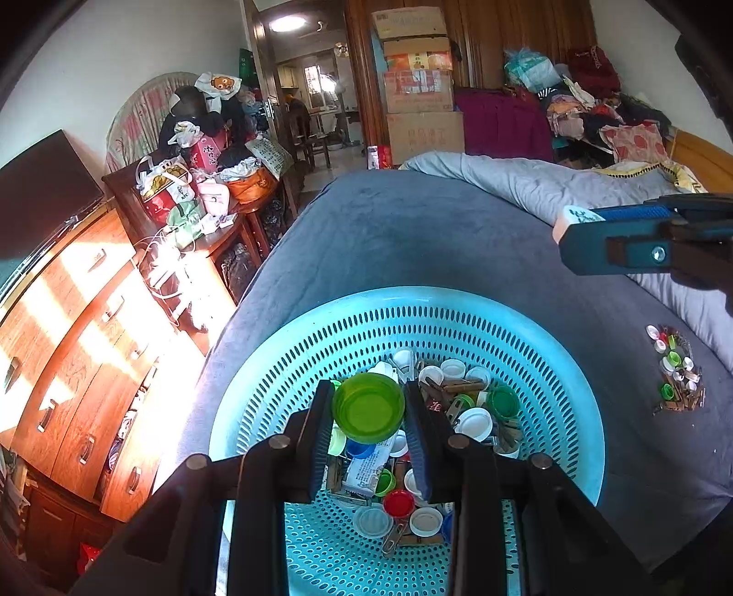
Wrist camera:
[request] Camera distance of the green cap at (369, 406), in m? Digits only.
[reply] 0.102
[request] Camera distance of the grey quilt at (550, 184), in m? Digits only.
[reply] 0.681
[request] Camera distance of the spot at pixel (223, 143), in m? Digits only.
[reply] 1.204
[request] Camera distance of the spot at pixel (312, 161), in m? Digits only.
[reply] 3.439
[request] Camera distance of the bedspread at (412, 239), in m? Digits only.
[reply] 0.637
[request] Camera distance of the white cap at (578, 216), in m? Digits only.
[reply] 0.075
